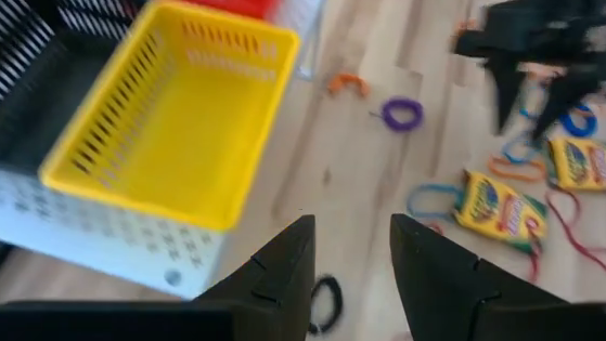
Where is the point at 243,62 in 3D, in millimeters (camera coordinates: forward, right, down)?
(282, -47, -86)

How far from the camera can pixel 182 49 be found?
0.28m

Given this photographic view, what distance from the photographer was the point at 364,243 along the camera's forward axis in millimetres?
390

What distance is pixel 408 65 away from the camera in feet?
1.62

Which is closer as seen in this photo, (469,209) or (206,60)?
(206,60)

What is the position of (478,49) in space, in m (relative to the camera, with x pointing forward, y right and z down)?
(0.352, 0.183, -0.126)

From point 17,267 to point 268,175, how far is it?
26.4cm

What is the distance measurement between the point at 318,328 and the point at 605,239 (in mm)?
363

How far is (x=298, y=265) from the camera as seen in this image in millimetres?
72

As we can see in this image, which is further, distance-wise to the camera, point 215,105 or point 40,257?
point 40,257

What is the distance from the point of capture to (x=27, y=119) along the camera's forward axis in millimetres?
279

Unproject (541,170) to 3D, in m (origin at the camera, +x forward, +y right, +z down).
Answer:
(0.436, 0.310, 0.000)

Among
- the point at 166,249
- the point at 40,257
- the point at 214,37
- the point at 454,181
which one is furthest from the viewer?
the point at 454,181

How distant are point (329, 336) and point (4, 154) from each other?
1.023 ft

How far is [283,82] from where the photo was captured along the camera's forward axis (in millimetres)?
235

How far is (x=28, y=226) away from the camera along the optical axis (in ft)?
0.81

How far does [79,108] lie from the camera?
28.7 cm

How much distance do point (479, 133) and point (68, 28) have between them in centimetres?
46.5

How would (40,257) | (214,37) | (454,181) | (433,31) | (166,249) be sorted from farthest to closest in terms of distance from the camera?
(433,31), (454,181), (40,257), (214,37), (166,249)

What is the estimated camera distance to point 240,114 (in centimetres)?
28.4

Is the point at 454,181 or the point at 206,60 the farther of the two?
the point at 454,181

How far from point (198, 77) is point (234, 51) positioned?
0.133 ft
